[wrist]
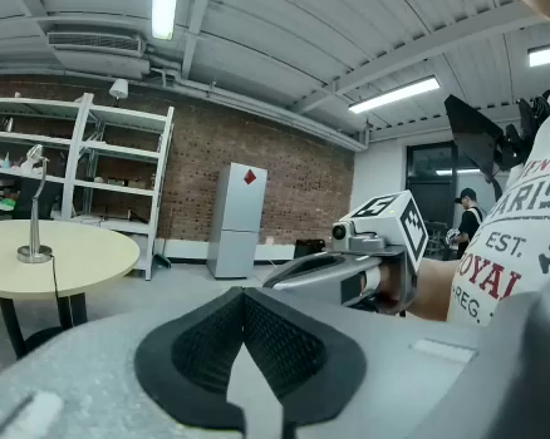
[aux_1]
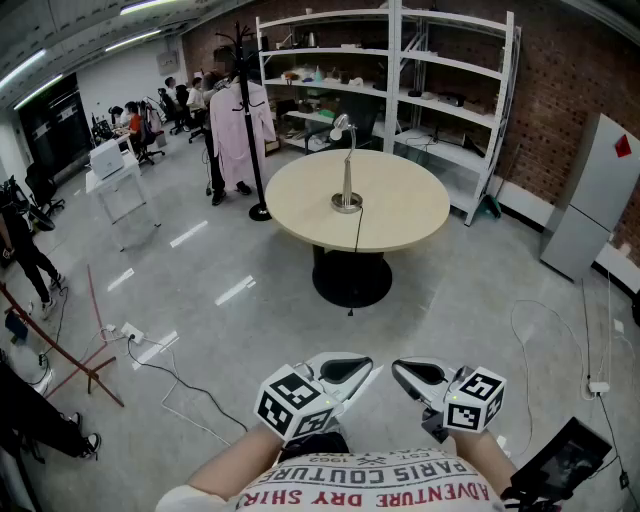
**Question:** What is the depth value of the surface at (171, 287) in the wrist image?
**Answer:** 1.79 metres

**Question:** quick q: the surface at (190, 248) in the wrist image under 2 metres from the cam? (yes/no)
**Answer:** no

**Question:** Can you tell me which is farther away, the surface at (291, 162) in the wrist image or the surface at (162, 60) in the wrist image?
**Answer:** the surface at (291, 162) in the wrist image

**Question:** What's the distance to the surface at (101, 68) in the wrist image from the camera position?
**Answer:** 1.28 metres

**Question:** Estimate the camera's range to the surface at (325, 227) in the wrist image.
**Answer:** 3.84 metres

